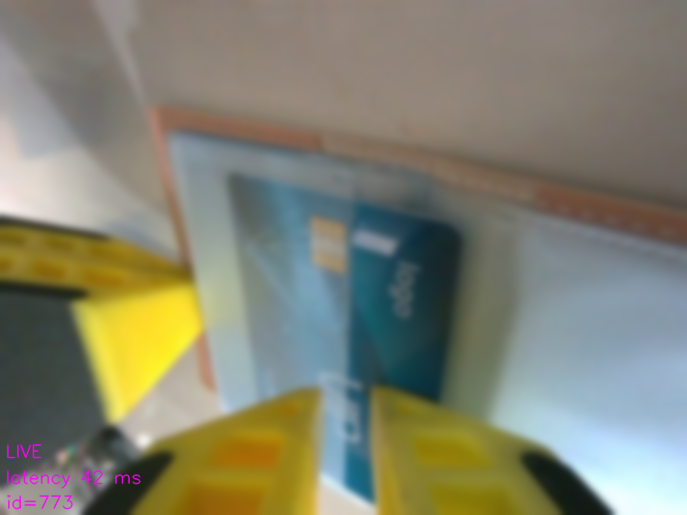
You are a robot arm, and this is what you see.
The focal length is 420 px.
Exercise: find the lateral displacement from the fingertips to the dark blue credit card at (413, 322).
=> 1.3 cm to the right
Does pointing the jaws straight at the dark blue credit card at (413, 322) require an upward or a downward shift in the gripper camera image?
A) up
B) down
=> A
